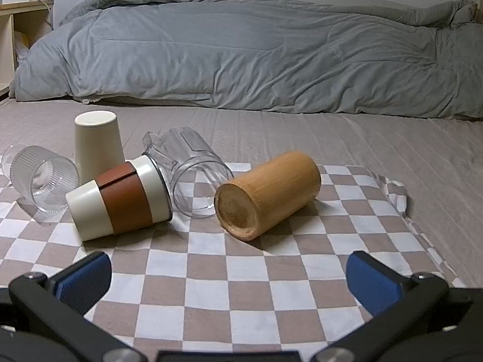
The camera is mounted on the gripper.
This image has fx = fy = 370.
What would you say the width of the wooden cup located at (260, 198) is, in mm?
63 mm

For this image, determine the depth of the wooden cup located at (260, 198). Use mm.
365 mm

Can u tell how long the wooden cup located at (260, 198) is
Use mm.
131 mm

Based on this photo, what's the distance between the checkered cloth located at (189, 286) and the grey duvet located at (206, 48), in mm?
877 mm

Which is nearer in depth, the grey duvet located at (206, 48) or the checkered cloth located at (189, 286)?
the checkered cloth

